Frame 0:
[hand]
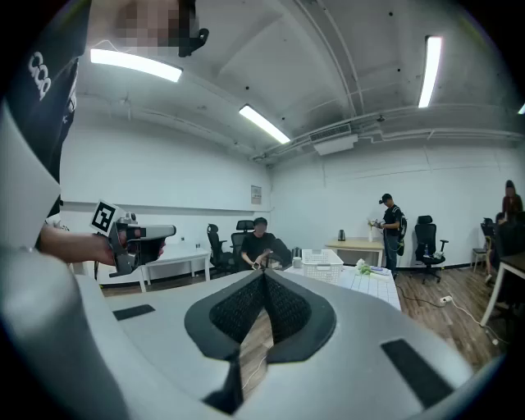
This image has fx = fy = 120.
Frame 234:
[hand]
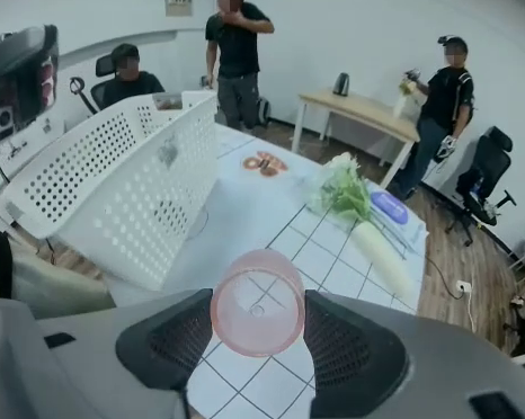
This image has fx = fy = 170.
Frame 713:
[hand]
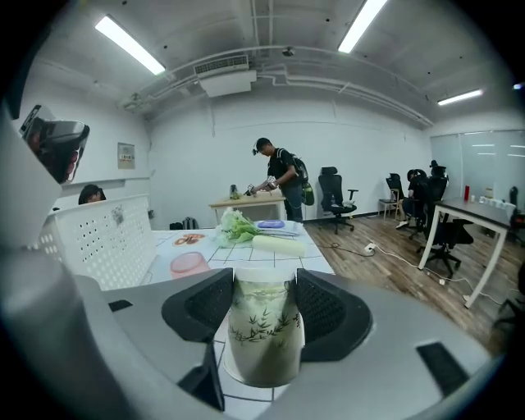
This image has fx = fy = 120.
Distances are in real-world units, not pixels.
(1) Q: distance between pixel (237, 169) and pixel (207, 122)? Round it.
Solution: approximately 1.2 metres
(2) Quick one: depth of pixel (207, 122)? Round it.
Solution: approximately 2.2 metres
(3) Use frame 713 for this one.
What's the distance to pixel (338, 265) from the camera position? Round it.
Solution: approximately 1.3 metres
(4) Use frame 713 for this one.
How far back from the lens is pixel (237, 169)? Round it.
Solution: approximately 2.4 metres
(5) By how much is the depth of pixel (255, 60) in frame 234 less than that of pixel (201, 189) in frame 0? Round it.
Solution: 1.4 metres
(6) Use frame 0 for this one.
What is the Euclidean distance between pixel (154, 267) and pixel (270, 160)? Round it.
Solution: approximately 4.1 metres
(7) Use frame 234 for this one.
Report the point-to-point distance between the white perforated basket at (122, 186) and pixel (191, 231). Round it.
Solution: approximately 0.2 metres
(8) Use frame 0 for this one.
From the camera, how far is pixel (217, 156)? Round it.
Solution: approximately 2.8 metres
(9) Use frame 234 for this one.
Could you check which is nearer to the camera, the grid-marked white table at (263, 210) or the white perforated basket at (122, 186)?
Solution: the white perforated basket
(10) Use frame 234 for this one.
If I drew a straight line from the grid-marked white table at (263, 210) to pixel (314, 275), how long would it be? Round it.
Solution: approximately 0.2 metres
